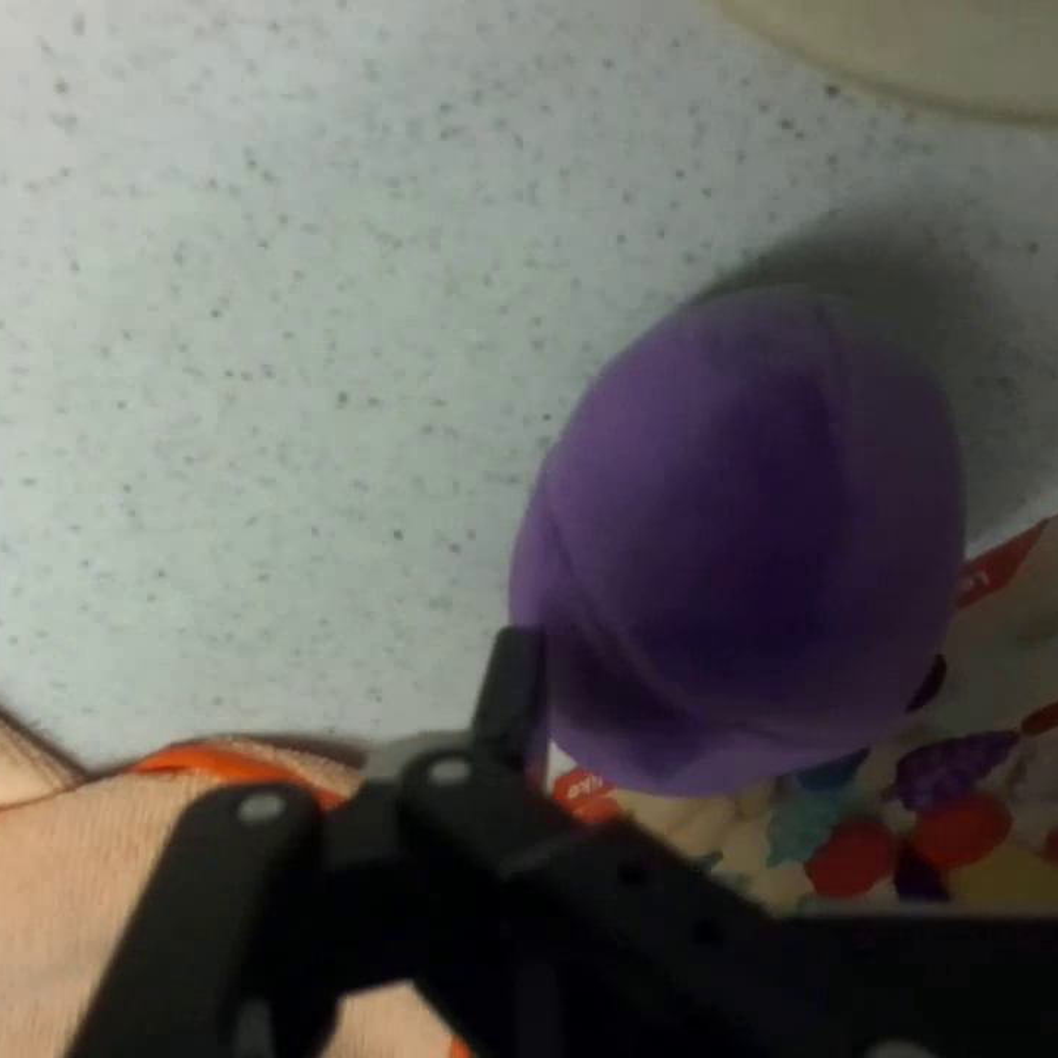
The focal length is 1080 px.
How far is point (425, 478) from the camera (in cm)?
19.7
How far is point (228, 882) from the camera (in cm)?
9.7
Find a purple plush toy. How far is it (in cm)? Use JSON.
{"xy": [738, 553], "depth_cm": 14.2}
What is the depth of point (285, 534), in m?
0.203
